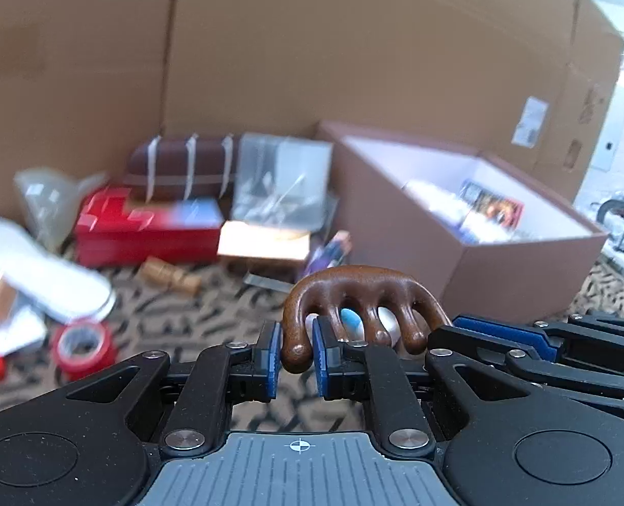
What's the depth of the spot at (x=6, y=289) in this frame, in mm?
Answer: 222 mm
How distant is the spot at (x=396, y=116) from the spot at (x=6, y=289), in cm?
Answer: 48.1 cm
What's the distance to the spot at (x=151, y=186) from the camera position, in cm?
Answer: 35.4 cm
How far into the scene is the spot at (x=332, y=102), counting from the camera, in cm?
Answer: 43.2 cm
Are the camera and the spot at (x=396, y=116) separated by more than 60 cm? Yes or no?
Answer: no
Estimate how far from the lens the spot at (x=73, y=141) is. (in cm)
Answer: 33.3 cm
